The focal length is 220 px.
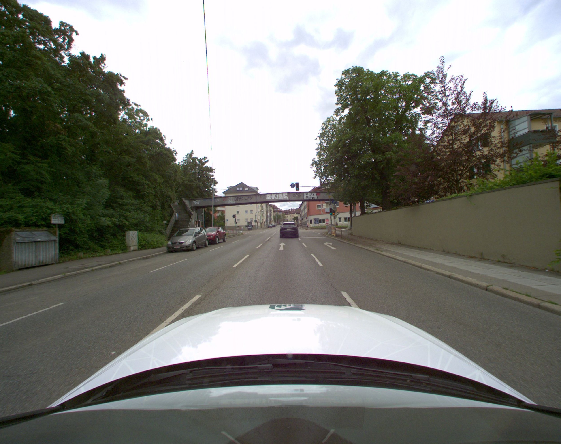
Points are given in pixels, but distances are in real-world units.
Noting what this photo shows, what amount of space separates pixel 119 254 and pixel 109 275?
22.0 feet

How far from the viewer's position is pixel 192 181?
124 feet

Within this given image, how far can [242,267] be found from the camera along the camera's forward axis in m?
7.78

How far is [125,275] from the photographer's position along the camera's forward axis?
25.0 feet

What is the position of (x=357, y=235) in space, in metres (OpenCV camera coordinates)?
(7.22, 1.23, 20.06)

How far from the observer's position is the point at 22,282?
7.00 m

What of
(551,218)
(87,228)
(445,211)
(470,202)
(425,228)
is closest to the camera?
(551,218)

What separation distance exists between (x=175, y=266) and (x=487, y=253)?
1136 centimetres

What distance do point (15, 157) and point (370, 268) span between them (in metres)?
19.4

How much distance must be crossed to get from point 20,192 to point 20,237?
9.68 ft

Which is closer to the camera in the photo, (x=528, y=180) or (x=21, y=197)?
(x=528, y=180)

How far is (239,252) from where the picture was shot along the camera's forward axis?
12343 mm

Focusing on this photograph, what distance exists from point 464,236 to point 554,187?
3.11m

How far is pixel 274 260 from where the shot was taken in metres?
9.13

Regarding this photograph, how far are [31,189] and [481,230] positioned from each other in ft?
66.9

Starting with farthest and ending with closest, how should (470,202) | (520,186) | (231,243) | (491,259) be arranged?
1. (231,243)
2. (470,202)
3. (491,259)
4. (520,186)

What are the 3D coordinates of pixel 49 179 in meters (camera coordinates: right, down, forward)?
(-13.03, -2.37, 12.44)

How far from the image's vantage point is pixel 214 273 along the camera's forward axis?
6934 millimetres

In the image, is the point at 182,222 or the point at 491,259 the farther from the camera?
the point at 182,222

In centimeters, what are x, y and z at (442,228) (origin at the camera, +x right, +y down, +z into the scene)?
(678, 28, 894)

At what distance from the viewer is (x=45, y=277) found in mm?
7707

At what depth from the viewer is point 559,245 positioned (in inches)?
202

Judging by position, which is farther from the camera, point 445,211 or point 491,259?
point 445,211
